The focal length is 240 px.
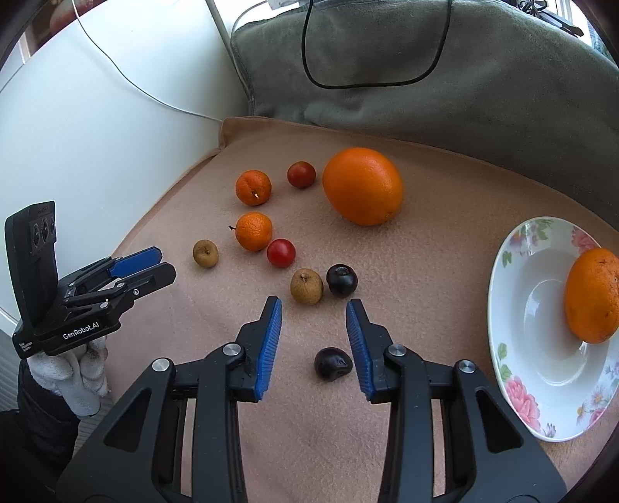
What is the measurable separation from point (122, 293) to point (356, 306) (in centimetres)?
16.0

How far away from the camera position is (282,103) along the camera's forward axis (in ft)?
1.112

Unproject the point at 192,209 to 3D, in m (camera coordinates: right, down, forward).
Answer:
(-0.165, -0.049, 0.302)

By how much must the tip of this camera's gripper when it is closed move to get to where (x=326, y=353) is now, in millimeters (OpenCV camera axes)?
(9, 31, 10)

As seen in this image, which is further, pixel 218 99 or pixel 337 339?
pixel 218 99

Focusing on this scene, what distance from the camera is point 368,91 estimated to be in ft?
0.754

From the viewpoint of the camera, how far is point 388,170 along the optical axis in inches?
6.88

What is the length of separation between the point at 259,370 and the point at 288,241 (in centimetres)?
14.3

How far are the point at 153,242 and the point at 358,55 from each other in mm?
348

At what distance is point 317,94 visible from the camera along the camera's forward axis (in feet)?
0.940

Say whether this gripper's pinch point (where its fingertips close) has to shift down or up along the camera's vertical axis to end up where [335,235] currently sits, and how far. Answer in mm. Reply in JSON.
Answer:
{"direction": "up", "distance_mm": 44}

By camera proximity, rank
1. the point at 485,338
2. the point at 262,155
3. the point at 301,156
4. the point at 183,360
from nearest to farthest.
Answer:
the point at 485,338, the point at 183,360, the point at 301,156, the point at 262,155

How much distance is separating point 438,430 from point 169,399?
147mm

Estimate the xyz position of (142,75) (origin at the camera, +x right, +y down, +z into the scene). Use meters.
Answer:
(-0.252, -0.254, 0.221)

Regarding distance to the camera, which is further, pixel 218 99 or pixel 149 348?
pixel 218 99

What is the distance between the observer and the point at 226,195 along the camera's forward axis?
11.63 inches

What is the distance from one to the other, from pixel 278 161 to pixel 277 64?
0.158m

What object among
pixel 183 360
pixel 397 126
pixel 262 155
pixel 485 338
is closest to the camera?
pixel 485 338

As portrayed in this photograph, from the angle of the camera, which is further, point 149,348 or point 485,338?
point 149,348

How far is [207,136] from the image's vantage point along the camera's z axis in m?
0.363

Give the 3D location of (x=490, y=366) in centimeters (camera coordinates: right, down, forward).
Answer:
(12.0, 8.2, 11.0)

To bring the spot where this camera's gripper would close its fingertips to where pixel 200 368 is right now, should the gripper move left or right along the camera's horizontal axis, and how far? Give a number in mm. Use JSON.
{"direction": "left", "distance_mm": 36}

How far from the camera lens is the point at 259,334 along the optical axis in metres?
0.087

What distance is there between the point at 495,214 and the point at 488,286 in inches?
3.02

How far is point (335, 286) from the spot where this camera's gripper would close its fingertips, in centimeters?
4.0

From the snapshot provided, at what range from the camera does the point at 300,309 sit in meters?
0.178

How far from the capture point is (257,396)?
0.062 metres
